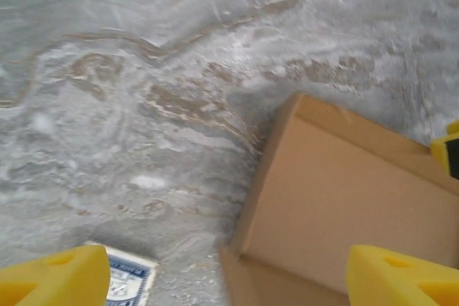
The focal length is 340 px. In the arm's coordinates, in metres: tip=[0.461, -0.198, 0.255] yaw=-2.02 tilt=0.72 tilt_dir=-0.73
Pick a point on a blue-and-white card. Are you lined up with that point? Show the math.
Blue-and-white card: at (131, 272)
Spot straight below the gripper: (169, 233)
Offset right in the picture ≈ -0.032 m
Offset up in the picture ≈ -0.031 m
Picture right, in the arm's axes = (cos(yaw), sin(yaw)) = (cos(-2.02), sin(-2.02)) = (-0.434, -0.901)
Picture up, in the arm's axes = (-sin(yaw), cos(yaw)) = (0.901, -0.434)
Move = offset right × picture right + offset up × picture up = -0.032 × (-0.434, -0.901) + (-0.031) × (0.901, -0.434) = (-0.014, 0.042) m
New position = tip + move = (0.461, -0.198) + (-0.014, 0.042) = (0.447, -0.156) m
Length of the move = √((-0.014)² + 0.042²) = 0.044 m
Lined up (within 0.02 m)? 0.044 ≥ 0.02, so no
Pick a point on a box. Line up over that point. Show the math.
Box: at (341, 182)
Spot straight below the gripper: (169, 233)
Offset right in the picture ≈ 0.181 m
Offset up in the picture ≈ 0.052 m
Picture right, in the arm's axes = (cos(yaw), sin(yaw)) = (cos(-2.02), sin(-2.02)) = (-0.434, -0.901)
Picture up, in the arm's axes = (-sin(yaw), cos(yaw)) = (0.901, -0.434)
Move = offset right × picture right + offset up × picture up = 0.181 × (-0.434, -0.901) + 0.052 × (0.901, -0.434) = (-0.032, -0.186) m
New position = tip + move = (0.461, -0.198) + (-0.032, -0.186) = (0.429, -0.384) m
Length of the move = √((-0.032)² + (-0.186)²) = 0.189 m
Lined up before the move (within 0.02 m)? 0.189 ≥ 0.02, so no
